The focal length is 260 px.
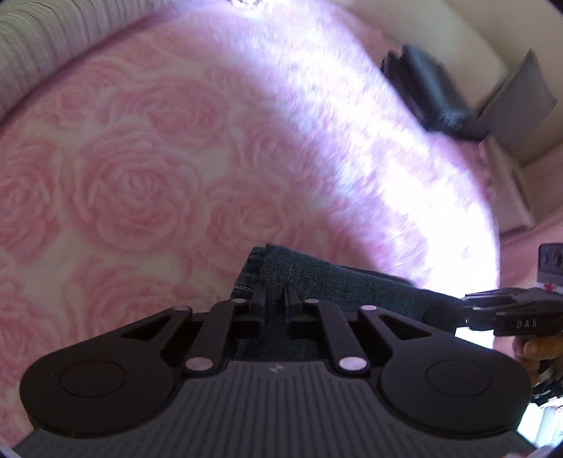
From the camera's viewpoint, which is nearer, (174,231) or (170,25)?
(174,231)

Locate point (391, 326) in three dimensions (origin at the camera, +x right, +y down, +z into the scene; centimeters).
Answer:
(3.9, 3.3, 8.3)

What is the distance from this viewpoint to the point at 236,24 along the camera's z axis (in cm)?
36.1

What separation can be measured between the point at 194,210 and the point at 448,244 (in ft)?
1.22

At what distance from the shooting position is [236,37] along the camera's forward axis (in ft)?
1.12

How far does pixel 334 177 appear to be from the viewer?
301mm

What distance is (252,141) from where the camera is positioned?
0.898 feet

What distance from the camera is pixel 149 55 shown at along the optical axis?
0.869ft

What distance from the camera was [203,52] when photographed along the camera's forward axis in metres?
0.30

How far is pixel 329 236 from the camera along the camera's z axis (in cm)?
27.0

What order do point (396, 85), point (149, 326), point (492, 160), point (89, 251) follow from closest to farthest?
point (149, 326), point (89, 251), point (396, 85), point (492, 160)

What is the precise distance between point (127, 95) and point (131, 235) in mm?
175

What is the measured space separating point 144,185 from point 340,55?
0.47 metres

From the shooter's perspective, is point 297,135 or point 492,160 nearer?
point 297,135

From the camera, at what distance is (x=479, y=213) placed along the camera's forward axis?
0.44 m

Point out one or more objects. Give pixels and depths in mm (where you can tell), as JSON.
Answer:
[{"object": "dark garment", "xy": [317, 282]}, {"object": "pink rose blanket", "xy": [141, 159], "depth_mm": 219}]

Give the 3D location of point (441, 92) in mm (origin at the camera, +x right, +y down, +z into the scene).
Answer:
(367, -321, 448)

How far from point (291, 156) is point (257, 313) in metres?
0.22
